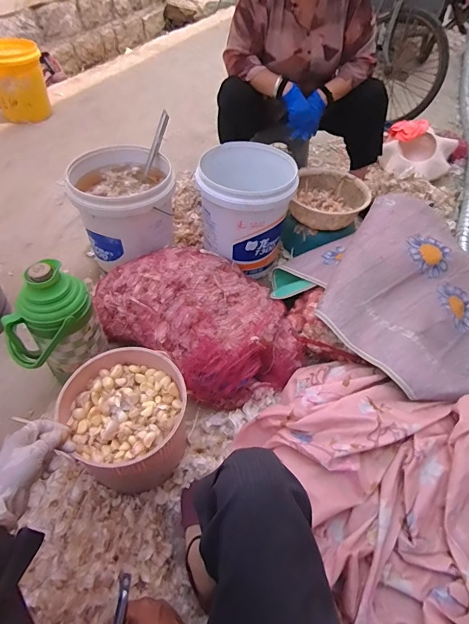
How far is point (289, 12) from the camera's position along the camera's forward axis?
1.247 m

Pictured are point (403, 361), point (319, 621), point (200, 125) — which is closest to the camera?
point (319, 621)

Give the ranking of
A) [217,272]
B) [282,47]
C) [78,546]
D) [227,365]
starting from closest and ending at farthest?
[78,546] → [227,365] → [217,272] → [282,47]

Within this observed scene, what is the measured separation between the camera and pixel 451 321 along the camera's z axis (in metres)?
1.056

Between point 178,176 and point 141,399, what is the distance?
3.787 ft

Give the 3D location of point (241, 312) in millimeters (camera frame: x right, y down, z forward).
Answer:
(19, 2, 1101)

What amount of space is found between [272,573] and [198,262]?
0.868 meters

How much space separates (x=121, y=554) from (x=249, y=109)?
4.547 ft

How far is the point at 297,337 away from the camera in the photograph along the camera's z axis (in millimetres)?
1096

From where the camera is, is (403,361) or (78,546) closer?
(78,546)

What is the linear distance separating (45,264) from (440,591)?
96.3 cm

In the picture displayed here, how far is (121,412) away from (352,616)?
54.5 cm

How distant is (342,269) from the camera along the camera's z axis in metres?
1.020

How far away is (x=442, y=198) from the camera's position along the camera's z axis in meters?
1.673

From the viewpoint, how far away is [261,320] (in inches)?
42.52

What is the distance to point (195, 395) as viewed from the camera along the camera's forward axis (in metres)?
0.953

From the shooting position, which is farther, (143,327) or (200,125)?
(200,125)

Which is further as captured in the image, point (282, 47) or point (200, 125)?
point (200, 125)

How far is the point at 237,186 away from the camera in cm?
111.7

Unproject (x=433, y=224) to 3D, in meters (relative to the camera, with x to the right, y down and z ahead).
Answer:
(0.621, -0.273, 1.173)

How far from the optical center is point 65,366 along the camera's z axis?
92.0cm

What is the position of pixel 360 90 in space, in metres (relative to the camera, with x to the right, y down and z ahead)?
(0.488, -0.861, 1.461)

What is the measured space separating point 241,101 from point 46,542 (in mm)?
1401
